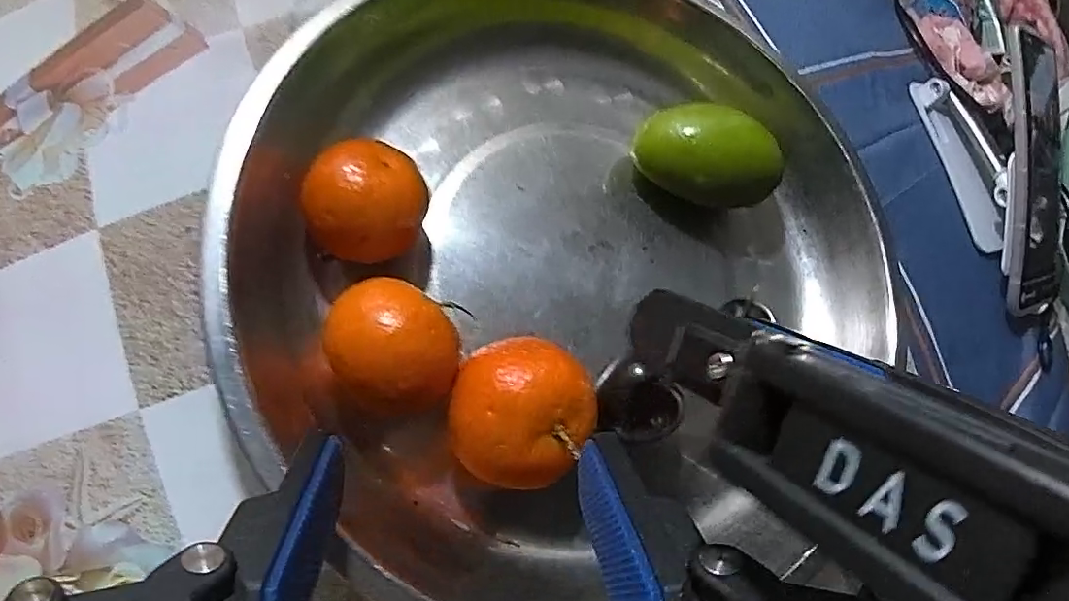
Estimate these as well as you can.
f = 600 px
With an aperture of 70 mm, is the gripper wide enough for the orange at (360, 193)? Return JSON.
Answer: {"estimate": true}
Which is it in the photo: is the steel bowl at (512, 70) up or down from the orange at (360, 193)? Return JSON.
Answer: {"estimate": "up"}
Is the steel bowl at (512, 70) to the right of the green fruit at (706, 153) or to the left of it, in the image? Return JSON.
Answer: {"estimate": "left"}
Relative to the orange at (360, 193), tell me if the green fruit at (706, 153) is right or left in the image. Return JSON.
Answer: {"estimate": "right"}
